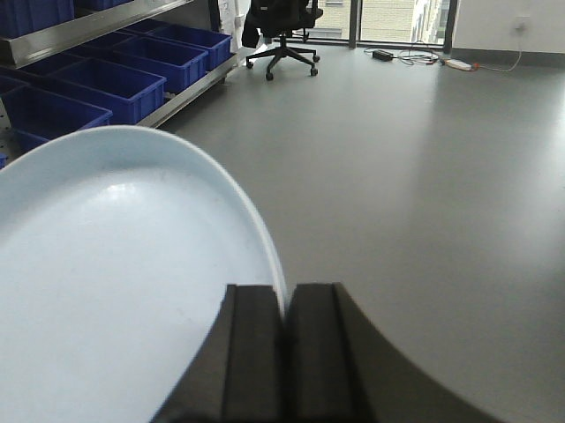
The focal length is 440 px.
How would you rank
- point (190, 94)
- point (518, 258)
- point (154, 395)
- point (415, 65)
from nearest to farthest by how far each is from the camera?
point (154, 395) < point (518, 258) < point (190, 94) < point (415, 65)

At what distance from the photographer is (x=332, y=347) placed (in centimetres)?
8.9

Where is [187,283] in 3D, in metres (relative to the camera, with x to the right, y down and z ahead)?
(-0.037, 0.034, 0.171)

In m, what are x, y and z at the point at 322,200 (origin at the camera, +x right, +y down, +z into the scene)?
(0.187, 0.013, 1.978)

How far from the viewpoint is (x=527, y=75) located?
3.187 m

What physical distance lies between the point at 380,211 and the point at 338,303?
182.8 centimetres

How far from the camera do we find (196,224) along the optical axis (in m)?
0.182

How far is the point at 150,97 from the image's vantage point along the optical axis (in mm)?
2288

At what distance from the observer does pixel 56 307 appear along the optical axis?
0.178 m

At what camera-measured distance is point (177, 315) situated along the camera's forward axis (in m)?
0.167

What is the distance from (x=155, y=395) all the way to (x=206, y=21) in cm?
340.3

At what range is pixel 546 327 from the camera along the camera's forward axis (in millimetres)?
1330

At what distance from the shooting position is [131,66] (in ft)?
8.554

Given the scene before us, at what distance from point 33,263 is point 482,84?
3.390 metres

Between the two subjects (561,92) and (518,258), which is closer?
(518,258)

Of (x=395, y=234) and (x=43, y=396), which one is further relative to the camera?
(x=395, y=234)

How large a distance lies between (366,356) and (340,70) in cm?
367.3

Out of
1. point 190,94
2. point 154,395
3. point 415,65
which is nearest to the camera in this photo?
point 154,395

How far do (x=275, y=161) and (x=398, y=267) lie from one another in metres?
0.968

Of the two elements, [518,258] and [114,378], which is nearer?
[114,378]

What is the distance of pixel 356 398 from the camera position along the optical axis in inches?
2.93

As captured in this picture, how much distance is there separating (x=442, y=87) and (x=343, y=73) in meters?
0.789

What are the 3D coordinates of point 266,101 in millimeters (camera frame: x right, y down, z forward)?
(-108, -677, 3072)
